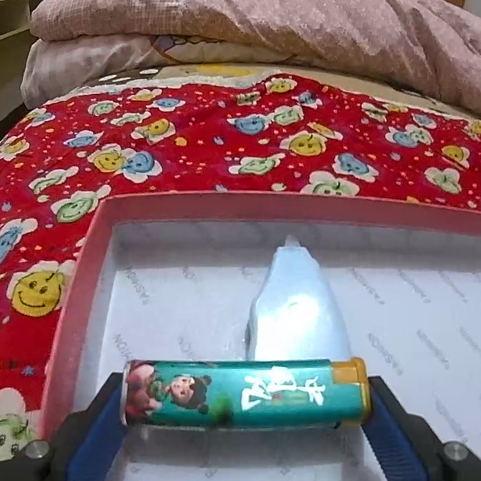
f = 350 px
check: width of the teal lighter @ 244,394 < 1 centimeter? nope
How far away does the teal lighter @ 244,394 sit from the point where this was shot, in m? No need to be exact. about 0.10 meters
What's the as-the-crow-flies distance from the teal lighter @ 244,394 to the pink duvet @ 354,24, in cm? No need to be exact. about 63 centimeters
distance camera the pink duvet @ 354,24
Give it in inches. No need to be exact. about 18 inches
